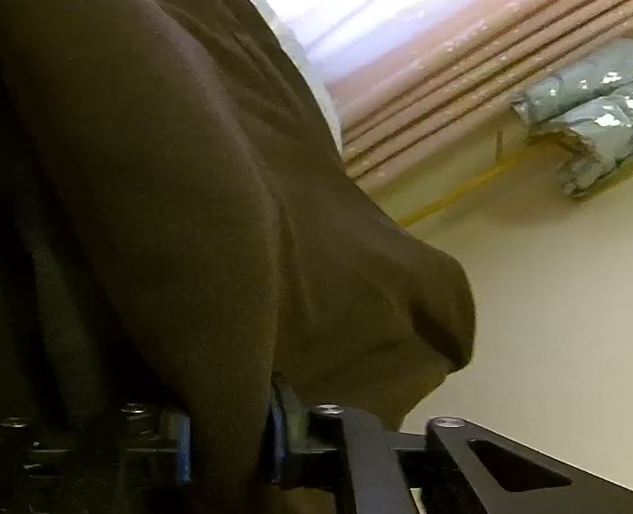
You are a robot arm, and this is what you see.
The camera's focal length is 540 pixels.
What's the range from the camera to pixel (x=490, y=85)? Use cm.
Around 256.3 cm.
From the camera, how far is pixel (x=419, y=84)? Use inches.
Around 103.1 in.
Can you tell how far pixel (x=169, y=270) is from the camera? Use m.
Around 0.096 m.
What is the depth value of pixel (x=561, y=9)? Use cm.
Around 228.6 cm.
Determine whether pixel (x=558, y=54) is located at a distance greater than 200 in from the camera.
No.
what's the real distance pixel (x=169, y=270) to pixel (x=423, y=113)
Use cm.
Around 279.5 cm.
